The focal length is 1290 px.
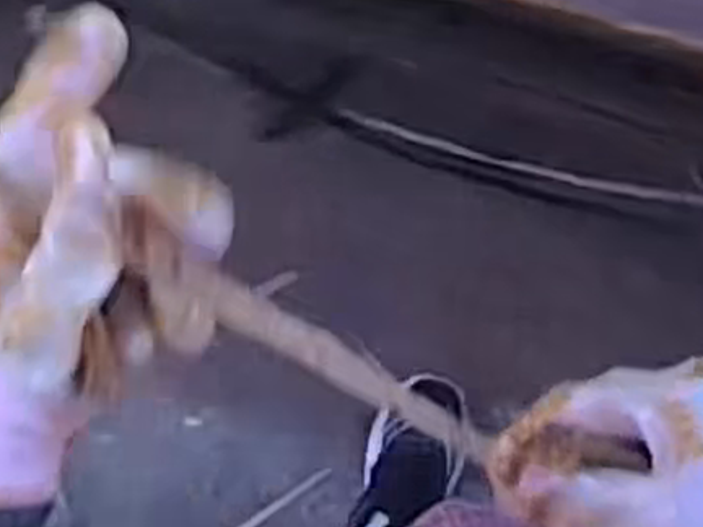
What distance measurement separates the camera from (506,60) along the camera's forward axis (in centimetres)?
139.6

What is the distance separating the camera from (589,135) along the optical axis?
1.398 m

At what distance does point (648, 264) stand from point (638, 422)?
3.224ft

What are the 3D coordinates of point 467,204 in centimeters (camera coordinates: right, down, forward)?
(13.0, -6.8, 148.8)

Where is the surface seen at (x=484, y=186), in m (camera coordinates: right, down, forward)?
(0.147, -0.087, 1.477)

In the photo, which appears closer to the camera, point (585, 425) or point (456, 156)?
point (585, 425)

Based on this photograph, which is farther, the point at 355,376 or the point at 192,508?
the point at 192,508

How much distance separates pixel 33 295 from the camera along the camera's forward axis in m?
0.413

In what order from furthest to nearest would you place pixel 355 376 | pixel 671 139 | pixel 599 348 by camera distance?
pixel 599 348 → pixel 671 139 → pixel 355 376

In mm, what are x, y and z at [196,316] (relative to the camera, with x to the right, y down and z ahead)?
(-54, 19, 448)

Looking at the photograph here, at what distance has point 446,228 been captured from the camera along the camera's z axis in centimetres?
150.5

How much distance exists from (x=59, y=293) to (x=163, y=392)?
1.058m

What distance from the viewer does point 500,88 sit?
4.623ft

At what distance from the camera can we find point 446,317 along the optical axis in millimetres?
1548

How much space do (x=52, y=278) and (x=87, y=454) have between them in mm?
1074

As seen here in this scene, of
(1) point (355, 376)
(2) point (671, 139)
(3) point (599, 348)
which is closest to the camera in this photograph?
(1) point (355, 376)

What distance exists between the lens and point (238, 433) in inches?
56.64

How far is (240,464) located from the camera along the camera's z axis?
4.718 ft

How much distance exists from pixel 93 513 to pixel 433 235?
506 millimetres

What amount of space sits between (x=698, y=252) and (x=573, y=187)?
0.144 m

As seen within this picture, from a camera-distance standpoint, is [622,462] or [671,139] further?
[671,139]

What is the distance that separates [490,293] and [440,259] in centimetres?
7.0

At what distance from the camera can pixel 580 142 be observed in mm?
1404
